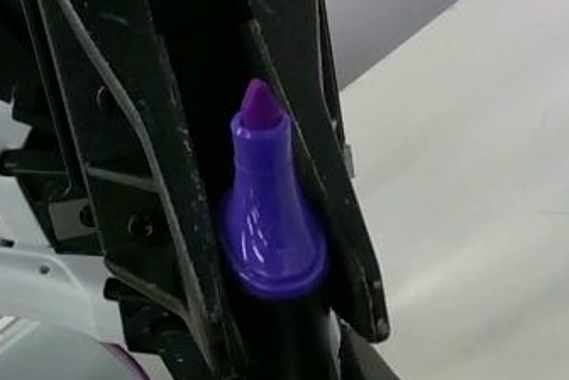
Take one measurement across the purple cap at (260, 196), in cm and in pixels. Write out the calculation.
Actual size ≈ 2.6 cm
Edges: (236, 115), (290, 297)
Size in pixels = sqrt((290 - 236)^2 + (297 - 115)^2) = 190 px
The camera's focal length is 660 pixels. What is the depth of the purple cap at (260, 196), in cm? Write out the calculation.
Distance from the camera = focal length * actual size / size in pixels = 660 * 2.6 / 190 = 9.0 cm
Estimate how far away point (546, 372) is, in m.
0.35
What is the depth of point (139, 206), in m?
0.15
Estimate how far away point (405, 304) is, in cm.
43.4
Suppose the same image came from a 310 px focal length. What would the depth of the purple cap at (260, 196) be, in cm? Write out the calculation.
Distance from the camera = focal length * actual size / size in pixels = 310 * 2.6 / 190 = 4.2 cm
